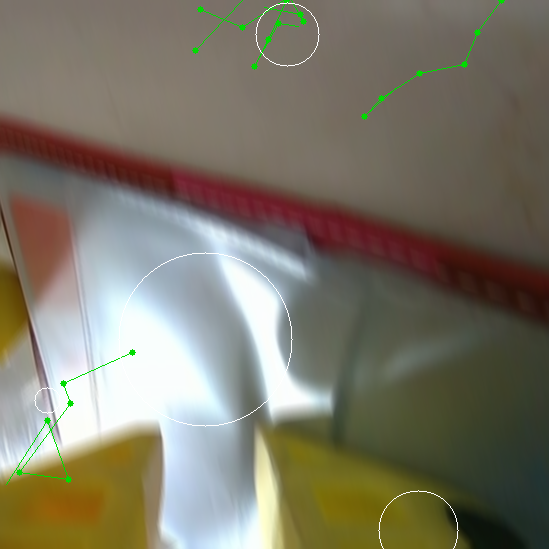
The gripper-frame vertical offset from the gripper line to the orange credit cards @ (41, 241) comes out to 1.1 inches up.
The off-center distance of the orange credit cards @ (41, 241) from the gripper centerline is 1.5 inches to the left.
